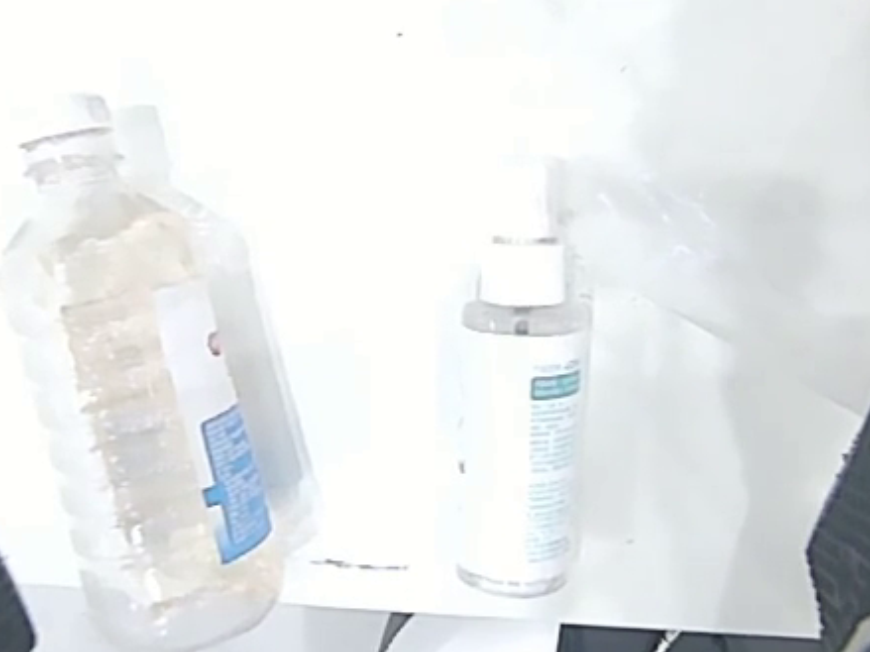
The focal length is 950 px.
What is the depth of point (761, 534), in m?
0.334
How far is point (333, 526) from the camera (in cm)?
35.7
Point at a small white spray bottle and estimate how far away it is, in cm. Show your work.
Location: (526, 331)
Endpoints: (511, 596), (534, 160)
Size in pixels = √((534 − 511)² + (596 − 160)²) = 437 px
Physical size ≈ 14.2 cm
Depth = focal length × physical size ÷ size in pixels = 950 × 14.2 ÷ 437 = 30.9 cm
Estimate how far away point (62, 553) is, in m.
0.375
